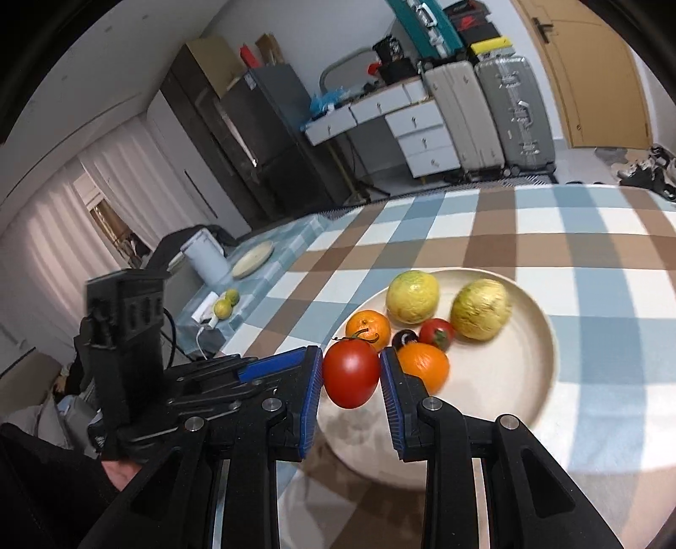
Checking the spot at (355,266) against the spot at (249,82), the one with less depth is the spot at (355,266).
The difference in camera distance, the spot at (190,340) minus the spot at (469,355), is 760 mm.
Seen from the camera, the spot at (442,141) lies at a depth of 1370 mm.
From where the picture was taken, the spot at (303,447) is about 64 mm away.
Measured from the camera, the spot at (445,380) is 168 mm away.
